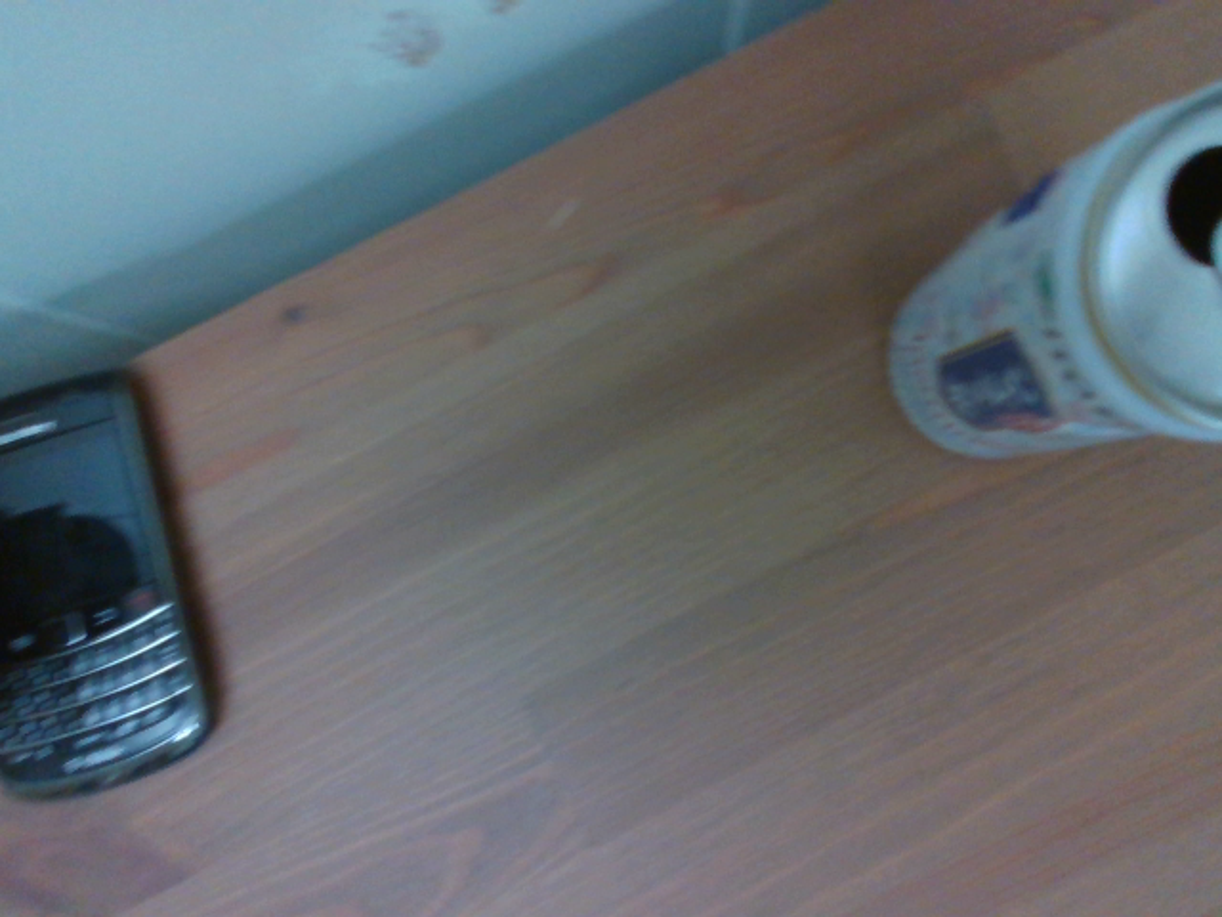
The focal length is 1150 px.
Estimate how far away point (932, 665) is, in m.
0.343
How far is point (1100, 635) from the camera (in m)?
0.342
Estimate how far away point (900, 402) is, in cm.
33.9
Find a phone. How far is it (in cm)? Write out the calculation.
Pixel: (86, 583)
Edge pixels: (105, 377), (105, 788)
Span in the image = 788 - 377 = 411 px
Real span ≈ 12.3 cm
Depth = focal length · real span / span in the image = 1150 · 12.3 / 411 = 34.4 cm
